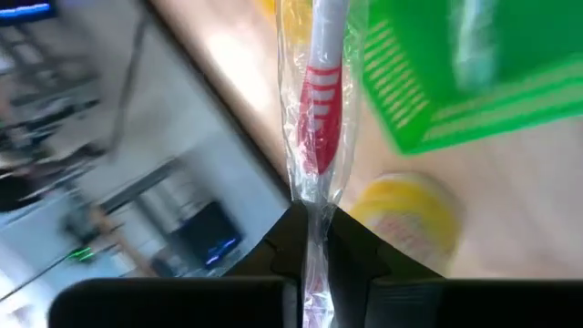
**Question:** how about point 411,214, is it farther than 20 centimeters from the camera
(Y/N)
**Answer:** Y

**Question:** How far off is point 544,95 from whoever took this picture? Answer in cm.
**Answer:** 18.2 centimeters

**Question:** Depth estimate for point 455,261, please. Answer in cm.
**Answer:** 32.1 centimeters

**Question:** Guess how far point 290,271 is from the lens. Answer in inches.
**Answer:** 2.3 inches

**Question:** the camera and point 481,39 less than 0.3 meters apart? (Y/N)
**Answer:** Y

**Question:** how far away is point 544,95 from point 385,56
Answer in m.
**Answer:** 0.106 meters

